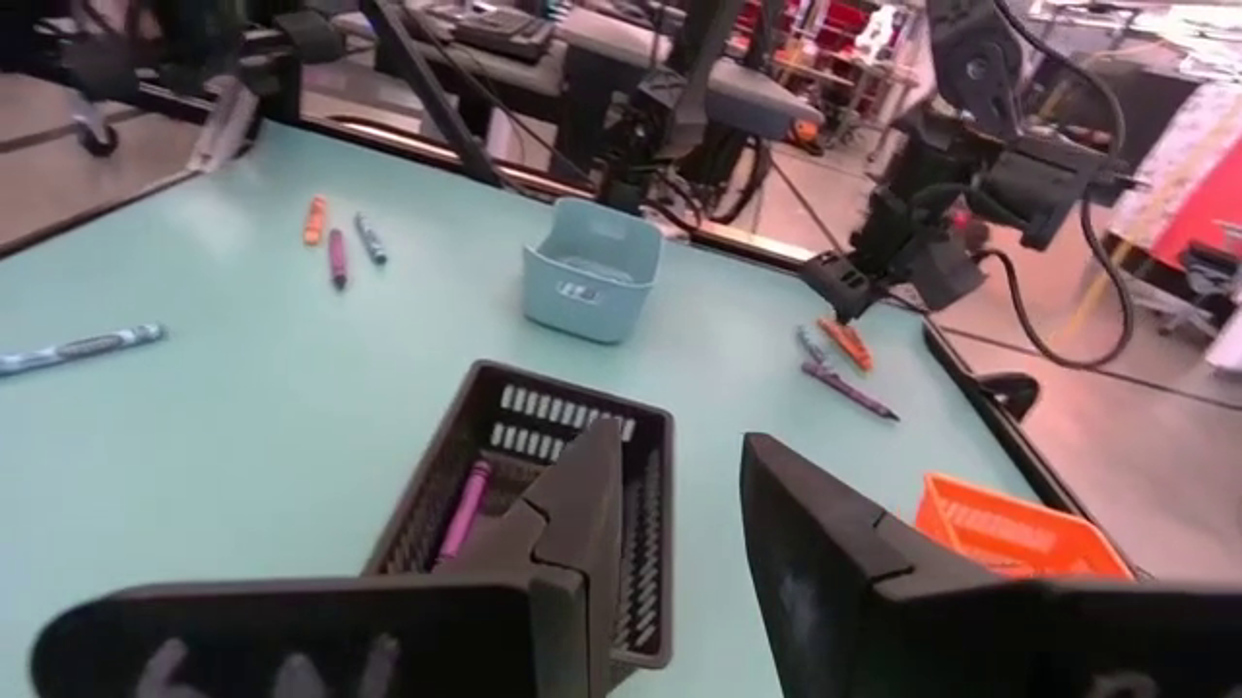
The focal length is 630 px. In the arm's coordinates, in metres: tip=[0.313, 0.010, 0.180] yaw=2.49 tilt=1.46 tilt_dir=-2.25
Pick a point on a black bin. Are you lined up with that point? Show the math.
Black bin: at (519, 413)
Going straight down, the gripper lands: below the picture
Error right in the picture ≈ -0.035 m
Error up in the picture ≈ 0.202 m
Picture right, in the arm's axes = (cos(yaw), sin(yaw)) = (cos(2.49), sin(2.49)) = (-0.795, 0.606)
Picture up, in the arm's axes = (-sin(yaw), cos(yaw)) = (-0.606, -0.795)
Move = error right × picture right + error up × picture up = -0.035 × (-0.795, 0.606) + 0.202 × (-0.606, -0.795) = (-0.095, -0.182) m
Goal = tip + move = (0.313, 0.010) + (-0.095, -0.182) = (0.218, -0.172) m
Length of the move = √((-0.095)² + (-0.182)²) = 0.205 m
Lined up (within 0.02 m)? 0.205 ≥ 0.02, so no
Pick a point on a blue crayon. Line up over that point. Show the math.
Blue crayon: at (140, 336)
Going straight down, the gripper lands: below the picture
Error right in the picture ≈ -0.249 m
Error up in the picture ≈ 0.221 m
Picture right, in the arm's axes = (cos(yaw), sin(yaw)) = (cos(2.49), sin(2.49)) = (-0.795, 0.606)
Picture up, in the arm's axes = (-sin(yaw), cos(yaw)) = (-0.606, -0.795)
Move = error right × picture right + error up × picture up = -0.249 × (-0.795, 0.606) + 0.221 × (-0.606, -0.795) = (0.064, -0.327) m
Goal = tip + move = (0.313, 0.010) + (0.064, -0.327) = (0.377, -0.317) m
Length of the move = √(0.064² + (-0.327)²) = 0.333 m
Already lined up (within 0.02 m)? 0.333 ≥ 0.02, so no
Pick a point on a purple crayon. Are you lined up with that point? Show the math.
Purple crayon: at (480, 472)
Going straight down, the gripper lands: below the picture
Error right in the picture ≈ -0.047 m
Error up in the picture ≈ 0.174 m
Picture right, in the arm's axes = (cos(yaw), sin(yaw)) = (cos(2.49), sin(2.49)) = (-0.795, 0.606)
Picture up, in the arm's axes = (-sin(yaw), cos(yaw)) = (-0.606, -0.795)
Move = error right × picture right + error up × picture up = -0.047 × (-0.795, 0.606) + 0.174 × (-0.606, -0.795) = (-0.068, -0.167) m
Goal = tip + move = (0.313, 0.010) + (-0.068, -0.167) = (0.245, -0.157) m
Length of the move = √((-0.068)² + (-0.167)²) = 0.180 m
Lined up (within 0.02 m)? 0.180 ≥ 0.02, so no
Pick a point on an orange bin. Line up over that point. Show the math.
Orange bin: at (1023, 539)
Going straight down, the gripper lands: below the picture
Error right in the picture ≈ 0.271 m
Error up in the picture ≈ 0.190 m
Picture right, in the arm's axes = (cos(yaw), sin(yaw)) = (cos(2.49), sin(2.49)) = (-0.795, 0.606)
Picture up, in the arm's axes = (-sin(yaw), cos(yaw)) = (-0.606, -0.795)
Move = error right × picture right + error up × picture up = 0.271 × (-0.795, 0.606) + 0.190 × (-0.606, -0.795) = (-0.331, 0.013) m
Goal = tip + move = (0.313, 0.010) + (-0.331, 0.013) = (-0.018, 0.023) m
Length of the move = √((-0.331)² + 0.013²) = 0.331 m
Already lined up (within 0.02 m)? 0.331 ≥ 0.02, so no
